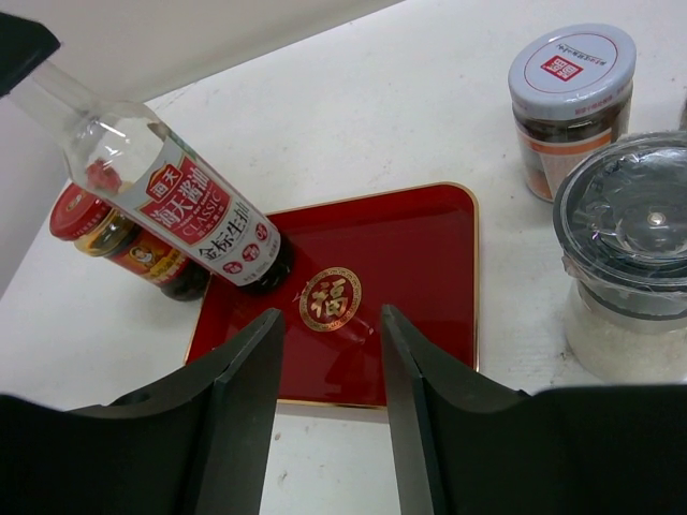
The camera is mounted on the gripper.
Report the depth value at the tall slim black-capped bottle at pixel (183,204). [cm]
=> 27.3 cm
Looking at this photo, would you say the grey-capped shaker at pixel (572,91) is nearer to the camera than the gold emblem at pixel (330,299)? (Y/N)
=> Y
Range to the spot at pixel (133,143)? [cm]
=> 24.6 cm
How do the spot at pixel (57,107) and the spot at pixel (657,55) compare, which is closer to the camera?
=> the spot at pixel (57,107)
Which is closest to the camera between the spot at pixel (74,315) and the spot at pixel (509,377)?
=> the spot at pixel (509,377)
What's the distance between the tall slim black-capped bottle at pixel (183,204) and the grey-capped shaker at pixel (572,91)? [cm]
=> 23.5 cm
